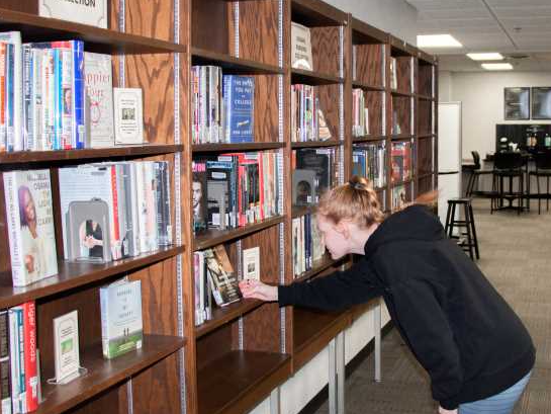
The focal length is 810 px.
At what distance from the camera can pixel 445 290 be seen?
2394 millimetres

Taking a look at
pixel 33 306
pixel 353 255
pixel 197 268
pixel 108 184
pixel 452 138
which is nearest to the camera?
pixel 33 306

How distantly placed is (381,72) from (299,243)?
71.3 inches

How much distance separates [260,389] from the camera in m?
3.26

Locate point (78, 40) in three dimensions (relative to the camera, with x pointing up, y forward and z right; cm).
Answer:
(44, 218, -52)

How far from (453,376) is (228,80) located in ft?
4.64

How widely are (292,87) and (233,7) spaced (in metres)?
0.48

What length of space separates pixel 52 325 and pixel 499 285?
20.3 feet

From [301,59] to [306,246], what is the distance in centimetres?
90

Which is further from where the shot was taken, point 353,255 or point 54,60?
point 353,255

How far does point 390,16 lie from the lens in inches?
255

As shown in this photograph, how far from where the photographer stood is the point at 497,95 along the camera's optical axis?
1841cm

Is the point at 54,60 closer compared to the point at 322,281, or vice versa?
the point at 54,60

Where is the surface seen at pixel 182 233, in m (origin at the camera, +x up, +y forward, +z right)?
(-0.08, 2.61, -0.30)

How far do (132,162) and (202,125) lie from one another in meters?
0.50

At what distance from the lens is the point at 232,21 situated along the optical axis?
3438mm

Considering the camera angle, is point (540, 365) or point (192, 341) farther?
point (540, 365)

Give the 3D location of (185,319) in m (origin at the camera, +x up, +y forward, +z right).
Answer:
(-0.36, 2.64, -0.29)

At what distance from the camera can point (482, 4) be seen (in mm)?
7309

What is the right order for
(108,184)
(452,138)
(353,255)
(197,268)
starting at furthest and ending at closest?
(452,138), (353,255), (197,268), (108,184)

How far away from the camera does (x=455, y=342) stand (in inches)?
96.1

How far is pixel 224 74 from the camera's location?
11.0ft

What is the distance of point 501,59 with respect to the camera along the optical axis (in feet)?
48.1
